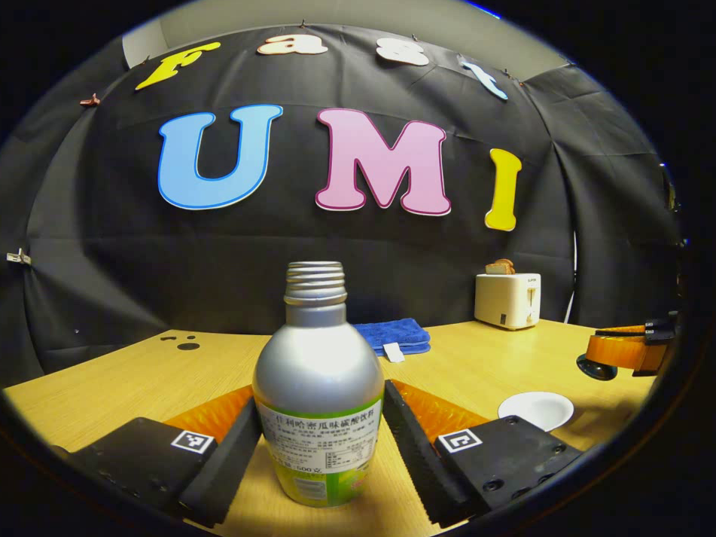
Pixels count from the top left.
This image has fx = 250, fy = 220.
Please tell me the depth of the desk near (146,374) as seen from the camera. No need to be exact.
24 centimetres
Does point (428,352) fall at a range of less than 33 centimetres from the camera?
Nope
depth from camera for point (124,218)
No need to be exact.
38 centimetres
